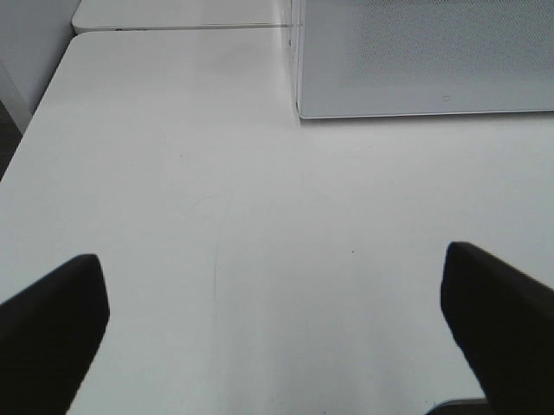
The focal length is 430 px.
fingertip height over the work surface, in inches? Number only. 9.8
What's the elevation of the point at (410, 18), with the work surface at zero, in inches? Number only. 5.5
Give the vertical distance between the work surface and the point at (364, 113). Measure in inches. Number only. 0.7
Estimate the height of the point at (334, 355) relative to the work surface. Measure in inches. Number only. 0.0
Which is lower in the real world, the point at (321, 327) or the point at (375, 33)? point at (321, 327)
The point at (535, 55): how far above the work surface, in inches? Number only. 3.5
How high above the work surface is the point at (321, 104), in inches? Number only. 1.4
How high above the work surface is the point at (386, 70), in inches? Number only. 3.1
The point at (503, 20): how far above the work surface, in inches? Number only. 5.2
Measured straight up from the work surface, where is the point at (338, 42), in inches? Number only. 4.6
